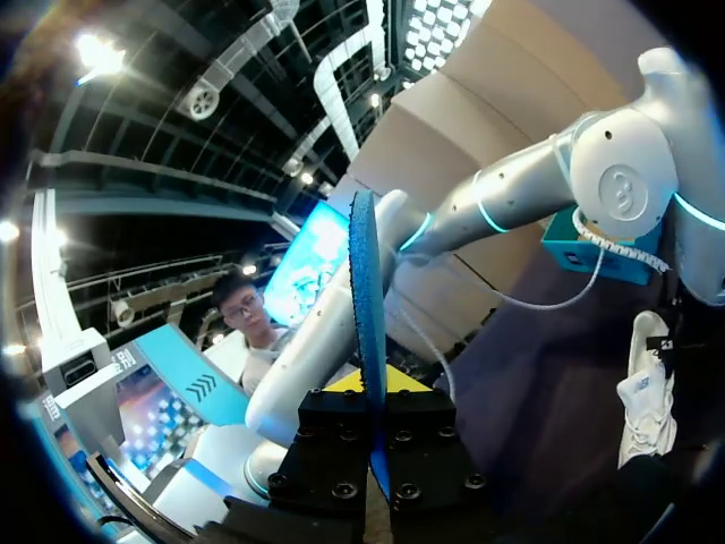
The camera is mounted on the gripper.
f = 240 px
Question: From this vantage point, how far off is the point at column 252, row 238? Use a full sentence.
Answer: The point at column 252, row 238 has a depth from the camera of 24.8 ft.

Question: Could you tell me how far apart the point at column 458, row 183 and the point at column 350, row 184 really are? Use a full sentence.
Answer: The distance from the point at column 458, row 183 to the point at column 350, row 184 is 2.8 ft.

Question: Check if the point at column 350, row 184 is closer to camera than the point at column 291, row 192.
Answer: yes

Question: What's the depth to the point at column 486, row 132? Use a full sentence.
Answer: The image puts the point at column 486, row 132 at a depth of 4.9 ft.

Question: How far is the point at column 271, row 264 from me, looking through this camera? Use a full sentence.
Answer: In this image, the depth of the point at column 271, row 264 is roughly 26.2 ft.

Question: What's the depth to the point at column 458, row 183? Use a full sentence.
Answer: In camera coordinates, the point at column 458, row 183 has a depth of 5.2 ft.

Question: The point at column 432, row 81 closer than 10 ft to the lens?
Answer: yes

